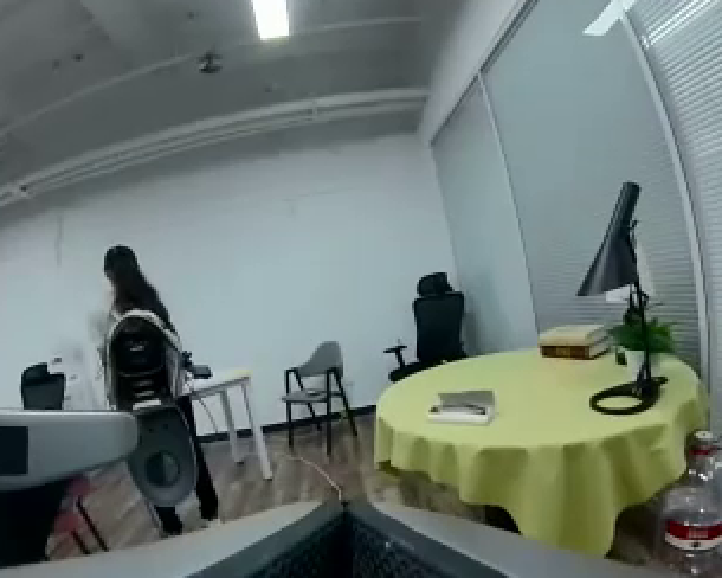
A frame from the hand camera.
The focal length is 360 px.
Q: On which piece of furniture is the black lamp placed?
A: On the round table
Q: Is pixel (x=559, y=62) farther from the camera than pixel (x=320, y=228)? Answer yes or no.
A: No.
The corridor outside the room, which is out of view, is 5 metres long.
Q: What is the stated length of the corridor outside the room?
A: The corridor is stated to be 5 metres long.
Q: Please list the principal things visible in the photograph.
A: The photograph shows a person, a round table with a yellow-green cloth, a black lamp, a potted plant, books, a small open box, several chairs, a white table and a clear bottle.
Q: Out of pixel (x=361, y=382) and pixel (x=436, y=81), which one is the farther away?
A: Pixel (x=361, y=382).
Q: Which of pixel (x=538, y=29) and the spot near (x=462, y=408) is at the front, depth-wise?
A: The spot near (x=462, y=408).
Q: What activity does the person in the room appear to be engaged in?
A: Standing near a white table
